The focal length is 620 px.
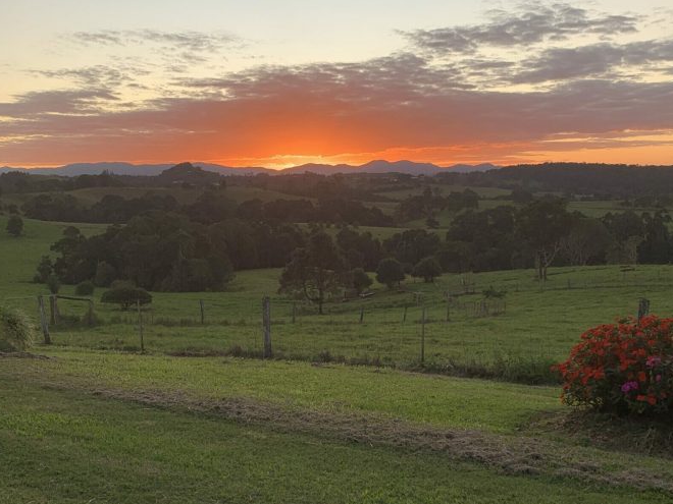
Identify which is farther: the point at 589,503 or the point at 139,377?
the point at 139,377

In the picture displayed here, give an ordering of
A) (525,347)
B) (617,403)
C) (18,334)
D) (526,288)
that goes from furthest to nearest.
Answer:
(526,288)
(525,347)
(18,334)
(617,403)

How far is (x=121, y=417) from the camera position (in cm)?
979

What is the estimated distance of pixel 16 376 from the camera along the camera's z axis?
41.4 ft

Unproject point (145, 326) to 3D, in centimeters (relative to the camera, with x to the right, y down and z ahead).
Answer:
(-989, 387, 3217)

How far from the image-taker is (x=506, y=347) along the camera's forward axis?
81.2 feet

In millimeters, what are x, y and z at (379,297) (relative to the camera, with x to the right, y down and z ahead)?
(4527, 4812, 64294)

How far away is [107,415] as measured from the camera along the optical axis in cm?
988

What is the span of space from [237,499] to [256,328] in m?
25.8

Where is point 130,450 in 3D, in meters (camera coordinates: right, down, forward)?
(-2.73, 2.64, 8.18)

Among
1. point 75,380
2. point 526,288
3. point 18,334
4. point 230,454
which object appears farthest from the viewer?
point 526,288

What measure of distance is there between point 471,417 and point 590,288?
43989 mm

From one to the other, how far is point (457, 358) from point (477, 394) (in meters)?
7.14

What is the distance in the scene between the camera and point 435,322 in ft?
121

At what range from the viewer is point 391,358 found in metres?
20.0

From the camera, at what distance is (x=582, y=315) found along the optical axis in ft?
121

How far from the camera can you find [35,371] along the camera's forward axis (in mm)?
13260

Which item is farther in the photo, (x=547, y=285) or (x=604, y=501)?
(x=547, y=285)

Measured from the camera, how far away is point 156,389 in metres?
11.8

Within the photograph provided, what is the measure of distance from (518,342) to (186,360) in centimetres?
1524

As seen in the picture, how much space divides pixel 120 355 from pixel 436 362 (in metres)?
9.49

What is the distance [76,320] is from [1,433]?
25.4 meters

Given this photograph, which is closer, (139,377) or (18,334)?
(139,377)
